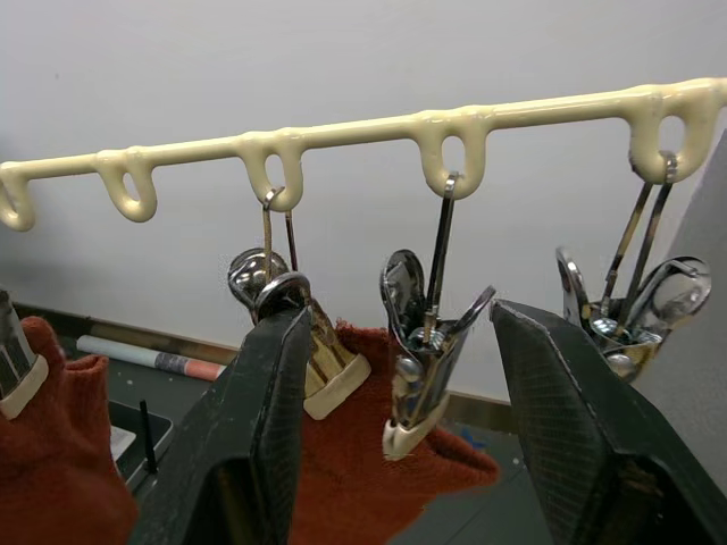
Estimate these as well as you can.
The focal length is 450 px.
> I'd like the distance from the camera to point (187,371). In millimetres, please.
approximately 1097 millimetres
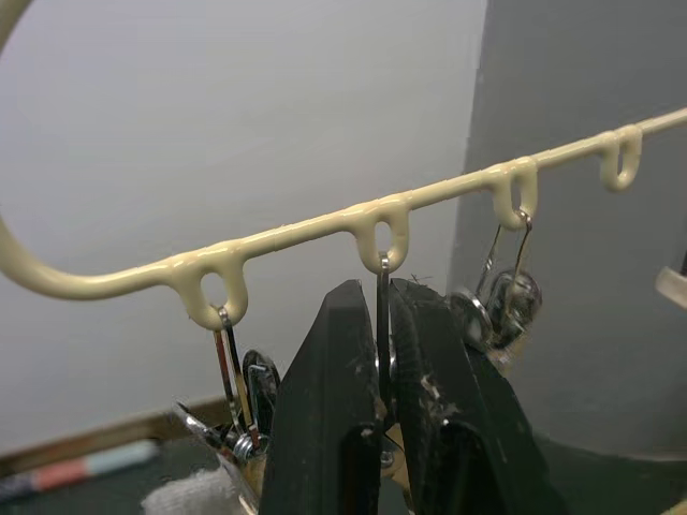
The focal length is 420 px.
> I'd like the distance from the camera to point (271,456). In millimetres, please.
approximately 61 millimetres
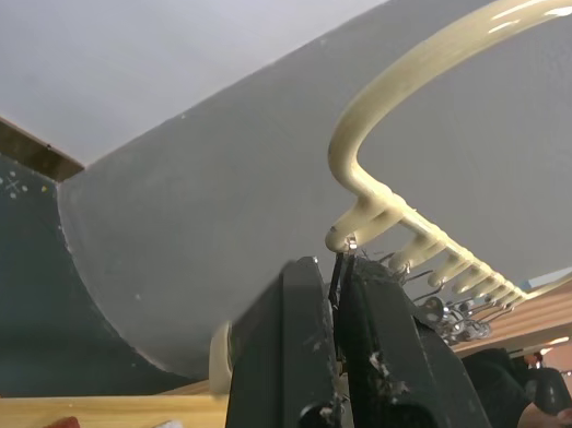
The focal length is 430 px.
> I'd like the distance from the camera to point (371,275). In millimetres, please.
approximately 82 millimetres
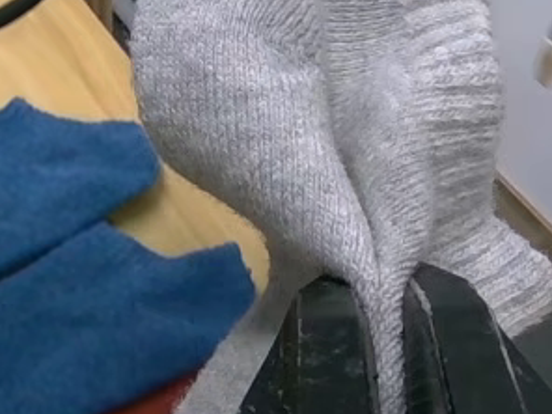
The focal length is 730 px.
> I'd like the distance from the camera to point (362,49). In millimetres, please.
approximately 109 millimetres
